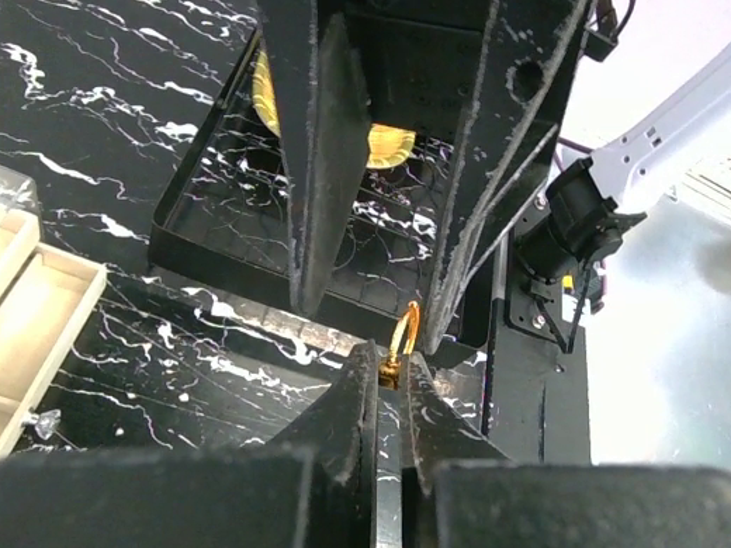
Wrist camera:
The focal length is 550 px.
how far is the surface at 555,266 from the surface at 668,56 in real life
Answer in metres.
Just about 0.432 metres.
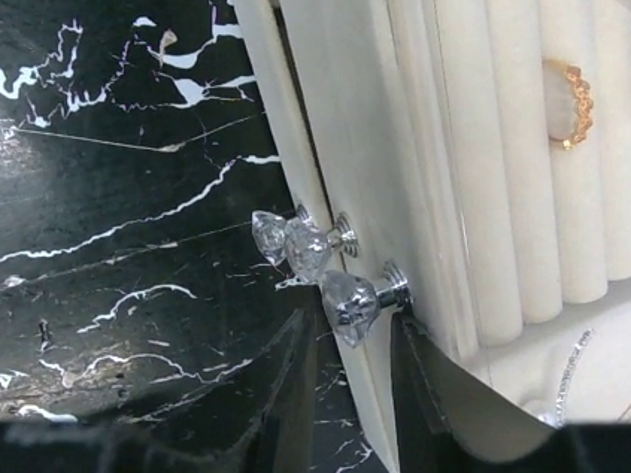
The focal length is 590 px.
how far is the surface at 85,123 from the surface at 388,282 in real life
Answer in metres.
Just about 0.111 metres.
